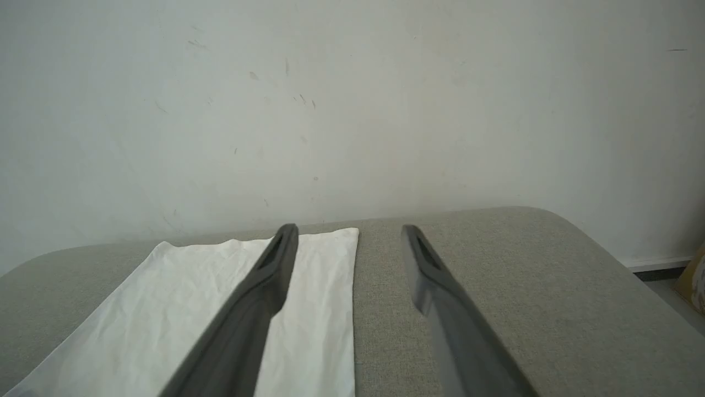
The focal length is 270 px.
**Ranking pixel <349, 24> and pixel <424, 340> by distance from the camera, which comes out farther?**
Pixel <349, 24>, by depth.

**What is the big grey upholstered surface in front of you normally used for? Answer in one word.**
Sitting

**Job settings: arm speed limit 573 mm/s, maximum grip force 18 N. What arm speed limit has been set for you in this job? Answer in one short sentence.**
The arm speed limit is 573 mm/s.

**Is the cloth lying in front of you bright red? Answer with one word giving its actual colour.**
White

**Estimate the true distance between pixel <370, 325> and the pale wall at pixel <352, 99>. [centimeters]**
Looks like 37.0 centimeters.

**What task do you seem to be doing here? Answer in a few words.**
Handling or folding a cloth

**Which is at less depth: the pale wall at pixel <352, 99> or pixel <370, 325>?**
Pixel <370, 325> is in front.

